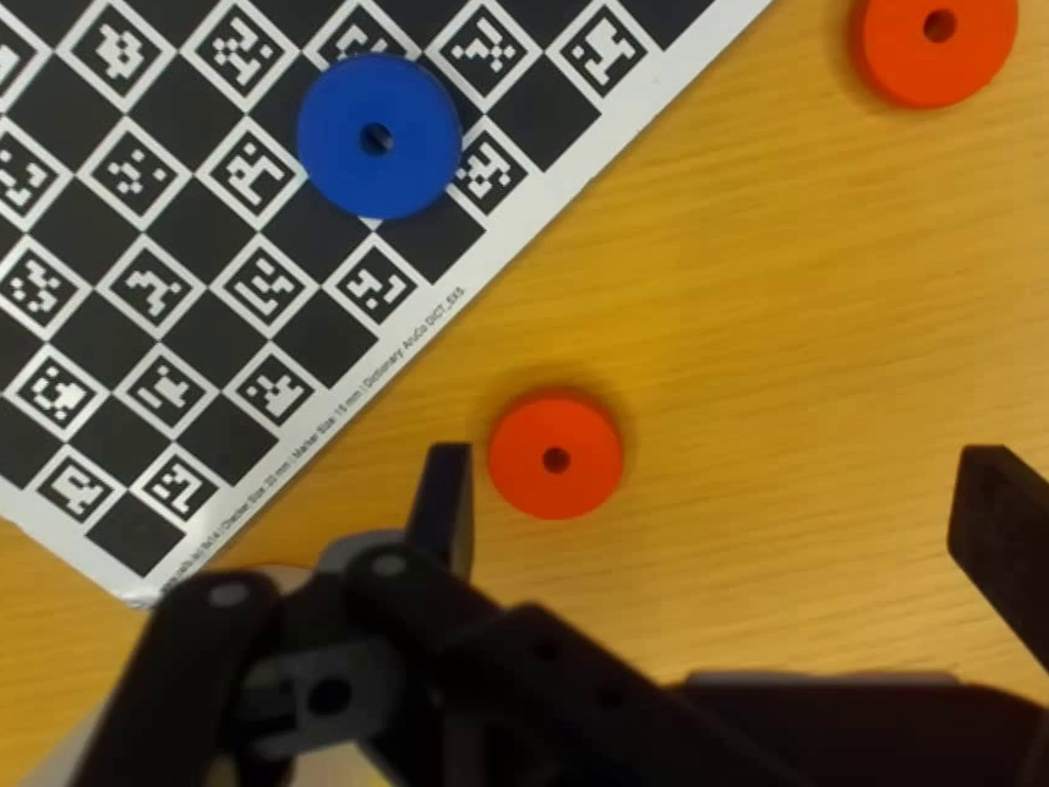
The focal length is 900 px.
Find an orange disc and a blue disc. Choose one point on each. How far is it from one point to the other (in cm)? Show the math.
Orange disc: pixel (932, 29), depth ~ 21.3 cm
Blue disc: pixel (377, 111), depth ~ 20.4 cm
Gap in the image plane ~ 13.2 cm
Depth gap = 21.3 - 20.4 = 0.9 cm
Total distance = sqrt(gap in the image plane**2 + depth gap**2) = sqrt(13.2**2 + 0.9**2) = 13.2 cm
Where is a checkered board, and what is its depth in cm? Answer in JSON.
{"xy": [78, 289], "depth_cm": 22.6}
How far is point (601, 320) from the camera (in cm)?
23.9
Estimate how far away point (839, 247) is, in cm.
23.3
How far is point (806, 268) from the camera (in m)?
0.235
